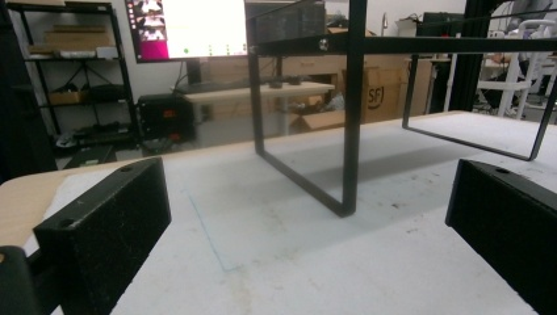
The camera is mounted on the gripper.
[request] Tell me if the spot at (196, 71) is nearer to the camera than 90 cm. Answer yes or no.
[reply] no
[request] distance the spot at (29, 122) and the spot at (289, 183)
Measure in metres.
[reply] 2.016 m
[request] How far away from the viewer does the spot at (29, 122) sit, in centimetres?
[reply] 166.9 cm
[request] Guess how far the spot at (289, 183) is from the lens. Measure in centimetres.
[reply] 32.4 cm
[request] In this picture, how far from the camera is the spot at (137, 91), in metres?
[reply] 2.829 m
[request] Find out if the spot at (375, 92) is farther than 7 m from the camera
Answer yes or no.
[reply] no
